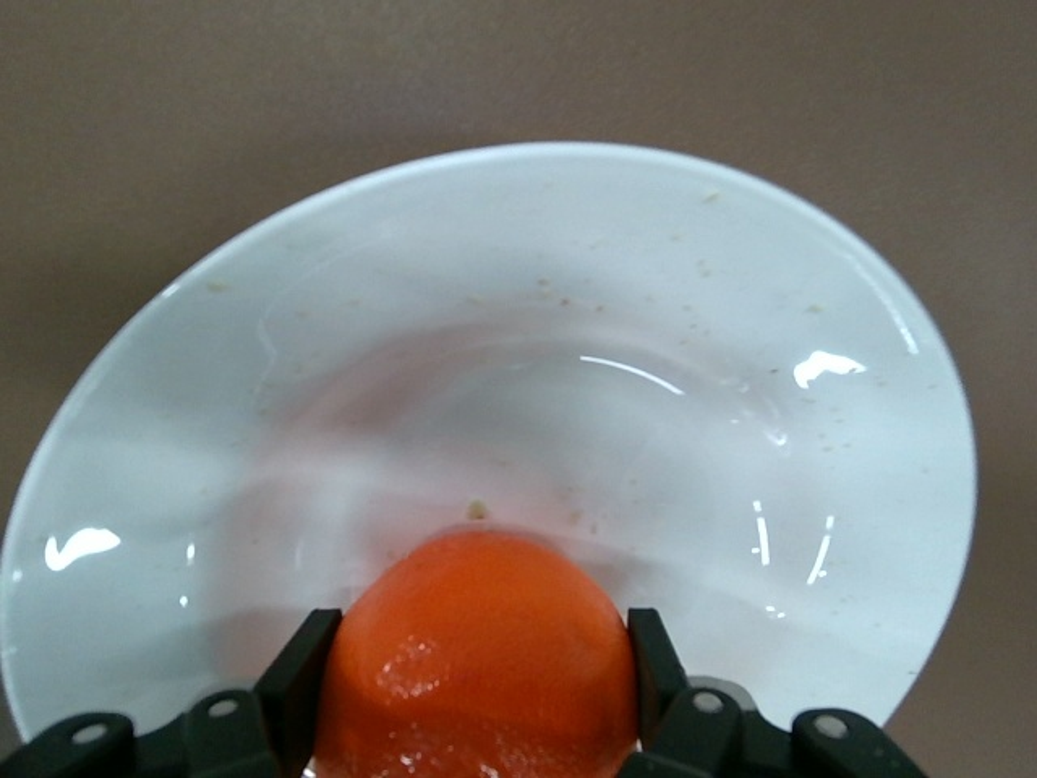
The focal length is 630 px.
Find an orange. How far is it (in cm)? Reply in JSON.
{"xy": [480, 663], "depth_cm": 11.8}
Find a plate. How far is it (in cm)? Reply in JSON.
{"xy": [621, 352], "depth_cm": 14.8}
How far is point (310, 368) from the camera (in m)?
0.126
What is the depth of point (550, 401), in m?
0.151
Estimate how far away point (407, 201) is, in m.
0.106
